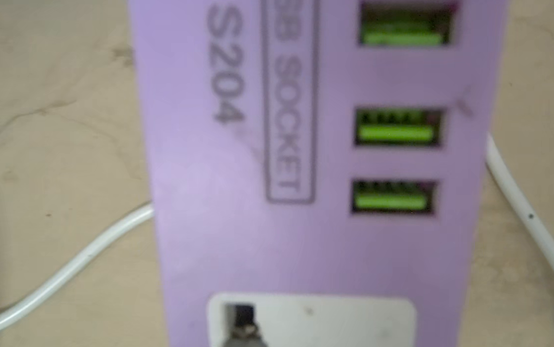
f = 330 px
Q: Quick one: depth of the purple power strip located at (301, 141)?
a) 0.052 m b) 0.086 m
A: a
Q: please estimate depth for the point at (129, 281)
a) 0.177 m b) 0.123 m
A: a
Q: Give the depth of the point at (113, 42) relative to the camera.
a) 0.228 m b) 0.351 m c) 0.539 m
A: a
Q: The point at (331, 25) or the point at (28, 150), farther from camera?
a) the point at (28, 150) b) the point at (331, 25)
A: a
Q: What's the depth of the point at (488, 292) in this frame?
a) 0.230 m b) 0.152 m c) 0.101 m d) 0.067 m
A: b
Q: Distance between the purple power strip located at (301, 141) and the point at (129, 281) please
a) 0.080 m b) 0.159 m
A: b
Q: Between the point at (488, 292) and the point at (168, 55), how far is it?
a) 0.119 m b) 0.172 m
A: b
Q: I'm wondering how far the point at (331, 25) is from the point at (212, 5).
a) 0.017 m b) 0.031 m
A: a
